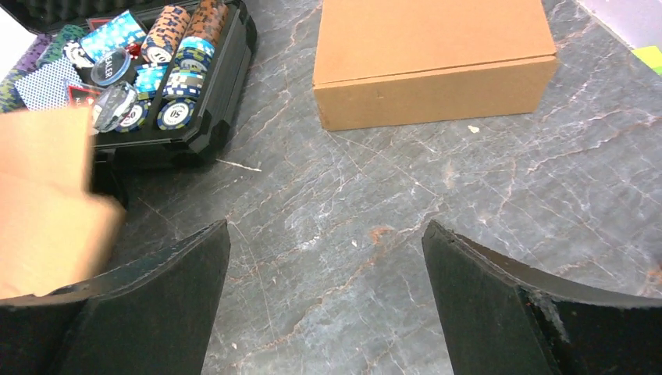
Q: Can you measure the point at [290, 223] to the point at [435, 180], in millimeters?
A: 129
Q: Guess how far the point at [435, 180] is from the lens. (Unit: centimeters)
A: 28.1
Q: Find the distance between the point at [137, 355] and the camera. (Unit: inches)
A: 3.0
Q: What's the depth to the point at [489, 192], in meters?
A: 0.265
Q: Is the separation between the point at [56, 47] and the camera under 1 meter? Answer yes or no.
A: Yes.
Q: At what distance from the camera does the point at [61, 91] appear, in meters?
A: 0.378
